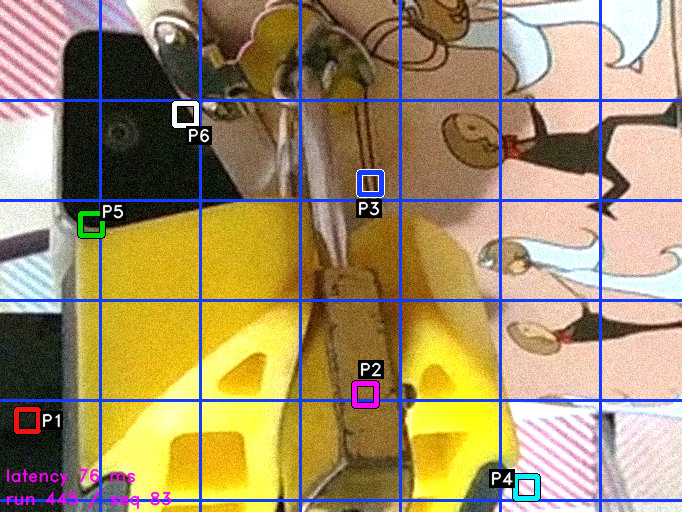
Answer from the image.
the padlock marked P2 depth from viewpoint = 4.0 inches
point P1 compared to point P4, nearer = Point P1
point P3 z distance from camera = 6.6 inches
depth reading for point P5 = 7.4 inches
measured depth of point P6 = 7.9 inches
